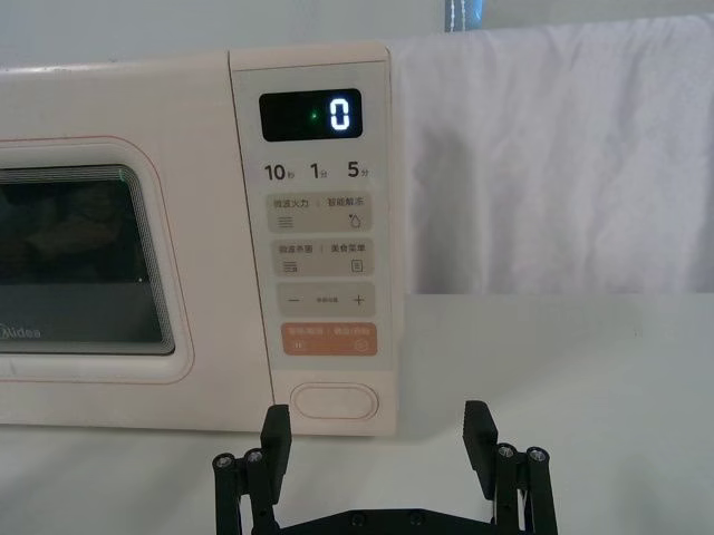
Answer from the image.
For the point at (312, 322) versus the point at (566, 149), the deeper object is the point at (566, 149).
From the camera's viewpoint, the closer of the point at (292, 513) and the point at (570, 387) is the point at (292, 513).
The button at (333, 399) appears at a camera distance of 29 centimeters.
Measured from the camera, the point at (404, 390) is 36 centimeters away.
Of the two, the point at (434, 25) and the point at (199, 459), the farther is the point at (434, 25).
